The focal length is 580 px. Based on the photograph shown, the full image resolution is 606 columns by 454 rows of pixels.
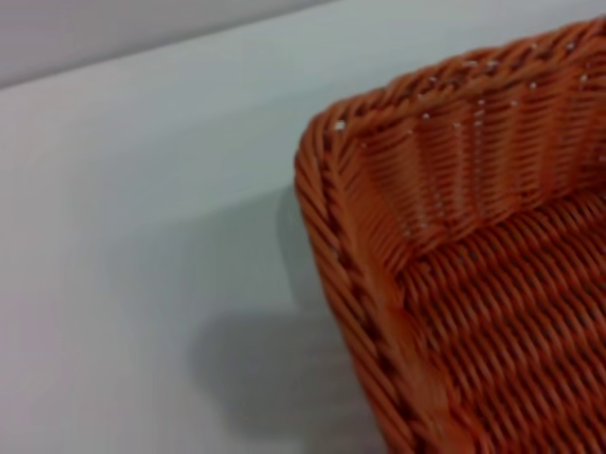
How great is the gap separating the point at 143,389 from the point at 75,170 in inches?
7.23

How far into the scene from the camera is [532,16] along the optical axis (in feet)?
1.572

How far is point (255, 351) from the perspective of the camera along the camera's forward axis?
0.363 meters

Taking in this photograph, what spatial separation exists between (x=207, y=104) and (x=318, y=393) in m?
0.248

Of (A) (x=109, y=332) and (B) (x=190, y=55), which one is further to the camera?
(B) (x=190, y=55)

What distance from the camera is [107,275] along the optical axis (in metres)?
0.396

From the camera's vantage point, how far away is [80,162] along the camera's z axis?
17.57 inches

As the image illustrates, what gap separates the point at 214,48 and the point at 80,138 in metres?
0.135

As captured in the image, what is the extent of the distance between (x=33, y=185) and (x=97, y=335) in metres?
0.138

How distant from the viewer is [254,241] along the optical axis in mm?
403

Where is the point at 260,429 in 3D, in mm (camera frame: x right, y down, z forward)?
(-21, 117, 338)

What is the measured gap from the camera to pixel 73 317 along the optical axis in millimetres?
381

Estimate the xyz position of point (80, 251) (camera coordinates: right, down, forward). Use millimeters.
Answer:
(-151, 15, 407)

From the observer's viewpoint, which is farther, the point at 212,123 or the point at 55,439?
the point at 212,123

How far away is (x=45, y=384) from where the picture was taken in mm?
358

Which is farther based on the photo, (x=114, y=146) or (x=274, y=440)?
(x=114, y=146)

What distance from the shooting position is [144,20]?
469 mm
